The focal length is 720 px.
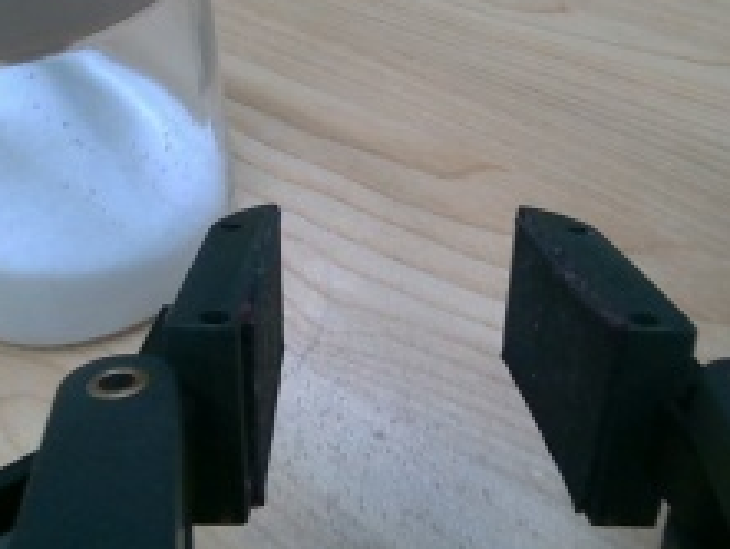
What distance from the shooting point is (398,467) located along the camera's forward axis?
147 mm

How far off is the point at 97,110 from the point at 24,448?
2.85 inches

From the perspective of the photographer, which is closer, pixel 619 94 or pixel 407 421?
pixel 407 421

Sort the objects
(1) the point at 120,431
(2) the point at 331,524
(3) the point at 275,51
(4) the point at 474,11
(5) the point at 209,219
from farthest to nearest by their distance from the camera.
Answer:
(4) the point at 474,11 > (3) the point at 275,51 > (5) the point at 209,219 > (2) the point at 331,524 > (1) the point at 120,431

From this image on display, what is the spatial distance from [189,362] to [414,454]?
8.5 cm

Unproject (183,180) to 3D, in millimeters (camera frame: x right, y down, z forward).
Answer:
(-38, -20, 148)

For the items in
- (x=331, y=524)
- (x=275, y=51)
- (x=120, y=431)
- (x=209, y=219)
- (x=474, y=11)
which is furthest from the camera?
(x=474, y=11)

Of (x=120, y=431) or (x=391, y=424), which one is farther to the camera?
(x=391, y=424)

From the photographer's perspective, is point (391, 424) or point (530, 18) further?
point (530, 18)

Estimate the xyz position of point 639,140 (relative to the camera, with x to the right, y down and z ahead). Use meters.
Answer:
(0.082, -0.040, 0.217)

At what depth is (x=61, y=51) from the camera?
4.26 inches

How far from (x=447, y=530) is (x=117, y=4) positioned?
110 millimetres

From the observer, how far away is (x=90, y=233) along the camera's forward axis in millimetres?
139

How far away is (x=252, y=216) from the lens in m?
0.10

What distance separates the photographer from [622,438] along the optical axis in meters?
0.08

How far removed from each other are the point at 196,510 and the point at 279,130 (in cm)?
15.1

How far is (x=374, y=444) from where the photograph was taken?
0.15m

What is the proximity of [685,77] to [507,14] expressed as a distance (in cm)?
6.6

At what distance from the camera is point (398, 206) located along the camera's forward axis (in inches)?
7.66

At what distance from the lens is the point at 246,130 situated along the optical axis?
0.21 m

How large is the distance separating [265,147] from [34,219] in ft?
0.29

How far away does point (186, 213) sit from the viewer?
15.5cm

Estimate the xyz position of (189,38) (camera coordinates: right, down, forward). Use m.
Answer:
(-0.033, -0.044, 0.132)
